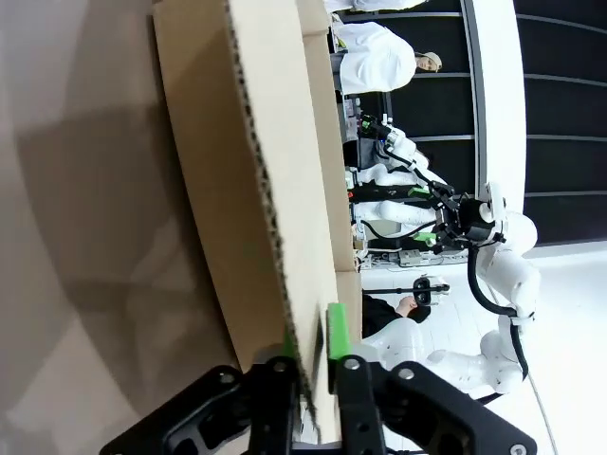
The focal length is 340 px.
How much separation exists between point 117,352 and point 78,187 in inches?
3.44

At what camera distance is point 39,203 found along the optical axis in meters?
0.117

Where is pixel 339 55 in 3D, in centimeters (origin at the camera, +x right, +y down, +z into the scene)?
(30.0, -148.4, 261.1)

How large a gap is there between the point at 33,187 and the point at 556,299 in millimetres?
5001

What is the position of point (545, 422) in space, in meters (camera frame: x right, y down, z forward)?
(2.273, 1.778, 2.285)

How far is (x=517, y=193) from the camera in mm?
4275

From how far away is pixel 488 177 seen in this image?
427.2 centimetres

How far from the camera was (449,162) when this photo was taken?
176.80 inches

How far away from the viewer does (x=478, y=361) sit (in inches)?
35.15

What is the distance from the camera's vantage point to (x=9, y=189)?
101 millimetres

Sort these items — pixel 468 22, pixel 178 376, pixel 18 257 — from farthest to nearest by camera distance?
pixel 468 22 → pixel 178 376 → pixel 18 257

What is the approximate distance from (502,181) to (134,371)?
5.072 metres

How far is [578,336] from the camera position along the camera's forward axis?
2.969 metres

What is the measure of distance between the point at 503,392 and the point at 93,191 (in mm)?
1079

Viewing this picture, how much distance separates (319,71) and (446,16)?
14.729 feet

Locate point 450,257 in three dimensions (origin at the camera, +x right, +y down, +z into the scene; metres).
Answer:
(2.249, 0.379, 4.941)

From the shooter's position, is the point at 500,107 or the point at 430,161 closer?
the point at 500,107

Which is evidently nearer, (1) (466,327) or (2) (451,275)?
(1) (466,327)

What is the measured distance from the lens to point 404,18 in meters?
3.722

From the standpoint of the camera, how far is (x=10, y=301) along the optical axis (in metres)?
0.098

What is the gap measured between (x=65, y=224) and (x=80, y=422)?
95mm

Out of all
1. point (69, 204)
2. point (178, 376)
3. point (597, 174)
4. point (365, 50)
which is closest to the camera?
point (69, 204)

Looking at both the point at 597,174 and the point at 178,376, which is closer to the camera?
the point at 178,376
